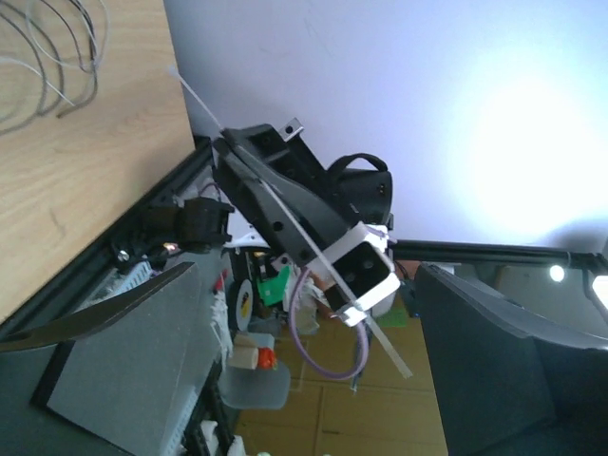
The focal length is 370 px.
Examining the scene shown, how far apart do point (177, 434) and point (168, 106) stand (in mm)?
667

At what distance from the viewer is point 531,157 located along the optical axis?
0.778 m

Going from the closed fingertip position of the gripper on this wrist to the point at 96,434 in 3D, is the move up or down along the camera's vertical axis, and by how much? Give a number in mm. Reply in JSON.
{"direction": "down", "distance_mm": 26}

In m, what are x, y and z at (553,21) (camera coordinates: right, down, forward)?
(0.438, -0.365, 0.644)

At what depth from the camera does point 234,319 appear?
1045mm

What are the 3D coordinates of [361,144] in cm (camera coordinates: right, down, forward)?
(12.8, -18.7, 82.0)

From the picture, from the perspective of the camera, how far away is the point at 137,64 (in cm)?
59.5

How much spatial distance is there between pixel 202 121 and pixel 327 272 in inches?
26.37

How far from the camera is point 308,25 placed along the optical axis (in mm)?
706

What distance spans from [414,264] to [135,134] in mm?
684

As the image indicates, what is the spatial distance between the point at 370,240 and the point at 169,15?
696 millimetres

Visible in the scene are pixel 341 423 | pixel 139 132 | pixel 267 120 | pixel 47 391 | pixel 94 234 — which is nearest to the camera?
pixel 47 391

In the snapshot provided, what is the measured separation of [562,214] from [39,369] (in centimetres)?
100.4

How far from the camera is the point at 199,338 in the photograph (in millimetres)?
870

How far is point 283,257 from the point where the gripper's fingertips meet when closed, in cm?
15.5

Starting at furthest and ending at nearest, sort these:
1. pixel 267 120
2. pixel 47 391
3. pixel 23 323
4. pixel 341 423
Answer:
pixel 341 423, pixel 267 120, pixel 23 323, pixel 47 391

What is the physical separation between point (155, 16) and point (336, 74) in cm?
34.6

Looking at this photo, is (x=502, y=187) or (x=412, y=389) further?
(x=412, y=389)

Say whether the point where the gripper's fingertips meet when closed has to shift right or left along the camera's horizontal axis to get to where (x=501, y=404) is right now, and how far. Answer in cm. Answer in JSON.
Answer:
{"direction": "right", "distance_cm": 4.9}

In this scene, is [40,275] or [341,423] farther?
[341,423]

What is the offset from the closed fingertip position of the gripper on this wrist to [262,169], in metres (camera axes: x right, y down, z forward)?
(-0.018, -0.055, 0.077)

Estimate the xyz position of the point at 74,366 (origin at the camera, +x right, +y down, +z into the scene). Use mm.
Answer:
(-43, 25, 69)

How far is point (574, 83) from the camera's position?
690 millimetres

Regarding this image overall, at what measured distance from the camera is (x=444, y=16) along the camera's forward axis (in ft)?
2.182

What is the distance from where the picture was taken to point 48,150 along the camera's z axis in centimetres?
43.7

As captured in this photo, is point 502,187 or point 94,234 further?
point 502,187

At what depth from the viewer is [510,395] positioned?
7.5cm
